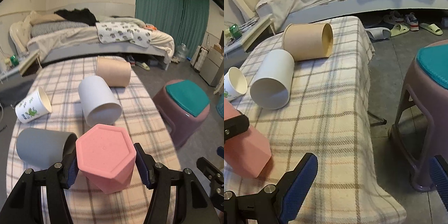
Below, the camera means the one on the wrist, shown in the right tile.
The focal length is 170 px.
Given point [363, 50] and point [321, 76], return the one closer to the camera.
Point [321, 76].
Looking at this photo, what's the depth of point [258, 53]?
49.2 cm.
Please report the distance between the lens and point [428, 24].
120.9 cm.
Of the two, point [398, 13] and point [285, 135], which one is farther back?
Point [398, 13].
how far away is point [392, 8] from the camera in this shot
106.3 cm.
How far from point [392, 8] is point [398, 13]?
23.6 cm.
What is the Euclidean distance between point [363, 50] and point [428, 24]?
133.6 cm.
